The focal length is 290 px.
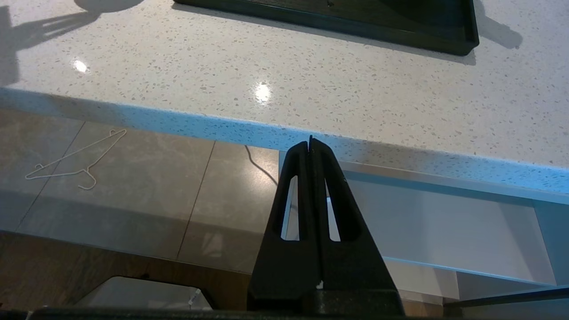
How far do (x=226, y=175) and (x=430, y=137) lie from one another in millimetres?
1065

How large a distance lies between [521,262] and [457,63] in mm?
465

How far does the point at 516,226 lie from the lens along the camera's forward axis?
0.56 m

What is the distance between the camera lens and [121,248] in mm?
1088

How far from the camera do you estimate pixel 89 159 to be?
124.3 cm

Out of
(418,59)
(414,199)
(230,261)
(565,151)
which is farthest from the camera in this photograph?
(230,261)

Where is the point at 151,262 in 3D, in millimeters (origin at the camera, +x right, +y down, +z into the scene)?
(-507, 382, 1061)

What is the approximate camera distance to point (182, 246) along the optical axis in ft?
3.60

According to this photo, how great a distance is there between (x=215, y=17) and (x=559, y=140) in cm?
34.0

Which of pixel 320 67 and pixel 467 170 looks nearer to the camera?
pixel 467 170

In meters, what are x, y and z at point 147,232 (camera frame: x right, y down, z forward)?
(-0.549, 0.282, 1.114)

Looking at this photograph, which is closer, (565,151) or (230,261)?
(565,151)

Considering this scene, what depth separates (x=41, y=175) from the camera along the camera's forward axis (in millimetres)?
1212

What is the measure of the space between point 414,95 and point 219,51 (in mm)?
189

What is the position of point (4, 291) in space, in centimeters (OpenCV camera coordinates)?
(-102.5, 47.7, 101.9)

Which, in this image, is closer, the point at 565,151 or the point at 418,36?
the point at 565,151

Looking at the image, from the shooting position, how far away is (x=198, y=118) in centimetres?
24.1

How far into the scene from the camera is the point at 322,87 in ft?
0.84

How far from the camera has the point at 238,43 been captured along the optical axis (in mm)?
287

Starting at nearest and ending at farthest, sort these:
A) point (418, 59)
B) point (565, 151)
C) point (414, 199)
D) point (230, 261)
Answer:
point (565, 151) < point (418, 59) < point (414, 199) < point (230, 261)

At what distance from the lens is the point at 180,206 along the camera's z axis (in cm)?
115.8

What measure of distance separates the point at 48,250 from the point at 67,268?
0.11 m

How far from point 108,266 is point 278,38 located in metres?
1.14
